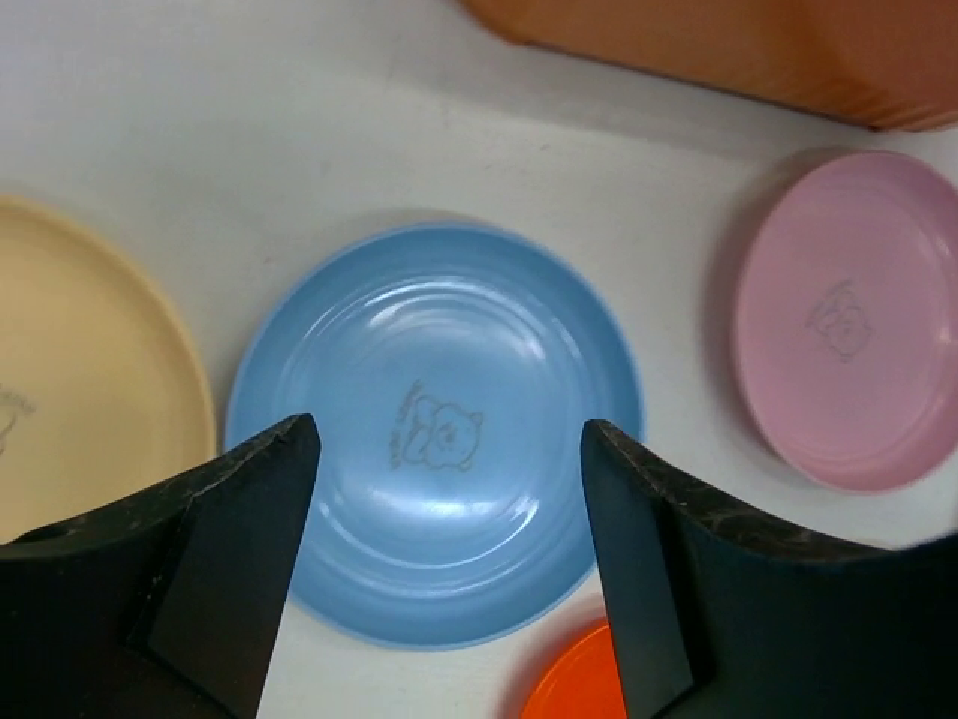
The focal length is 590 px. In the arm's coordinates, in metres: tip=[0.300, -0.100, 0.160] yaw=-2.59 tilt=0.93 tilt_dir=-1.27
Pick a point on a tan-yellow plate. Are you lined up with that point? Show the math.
Tan-yellow plate: pixel (105, 393)
Spot straight below the gripper: (368, 400)
Error right in the image ≈ -0.114 m
Error up in the image ≈ 0.004 m
Image right, in the arm's axes = (cos(yaw), sin(yaw)) = (cos(-2.59), sin(-2.59)) = (-0.852, -0.524)
Image up, in the arm's axes = (-sin(yaw), cos(yaw)) = (0.524, -0.852)
Move = error right · image right + error up · image up = -0.114 · (-0.852, -0.524) + 0.004 · (0.524, -0.852) = (0.099, 0.056) m
Target = tip + move = (0.300, -0.100) + (0.099, 0.056) = (0.399, -0.044) m
Length of the move = √(0.099² + 0.056²) = 0.114 m
Lined up (within 0.02 m)? 0.114 ≥ 0.02, so no
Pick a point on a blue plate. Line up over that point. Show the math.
Blue plate: pixel (451, 358)
Spot straight below the gripper: (368, 400)
Error right in the image ≈ 0.040 m
Error up in the image ≈ 0.020 m
Image right, in the arm's axes = (cos(yaw), sin(yaw)) = (cos(-2.59), sin(-2.59)) = (-0.852, -0.524)
Image up, in the arm's axes = (-sin(yaw), cos(yaw)) = (0.524, -0.852)
Move = error right · image right + error up · image up = 0.040 · (-0.852, -0.524) + 0.020 · (0.524, -0.852) = (-0.024, -0.038) m
Target = tip + move = (0.300, -0.100) + (-0.024, -0.038) = (0.276, -0.138) m
Length of the move = √((-0.024)² + (-0.038)²) = 0.045 m
Already lined up (within 0.02 m)? 0.045 ≥ 0.02, so no
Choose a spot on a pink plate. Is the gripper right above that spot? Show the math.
Pink plate: pixel (846, 313)
Spot straight below the gripper: (368, 400)
Error right in the image ≈ 0.290 m
Error up in the image ≈ 0.050 m
Image right, in the arm's axes = (cos(yaw), sin(yaw)) = (cos(-2.59), sin(-2.59)) = (-0.852, -0.524)
Image up, in the arm's axes = (-sin(yaw), cos(yaw)) = (0.524, -0.852)
Move = error right · image right + error up · image up = 0.290 · (-0.852, -0.524) + 0.050 · (0.524, -0.852) = (-0.221, -0.195) m
Target = tip + move = (0.300, -0.100) + (-0.221, -0.195) = (0.079, -0.295) m
Length of the move = √((-0.221)² + (-0.195)²) = 0.295 m
Lined up (within 0.02 m)? 0.295 ≥ 0.02, so no
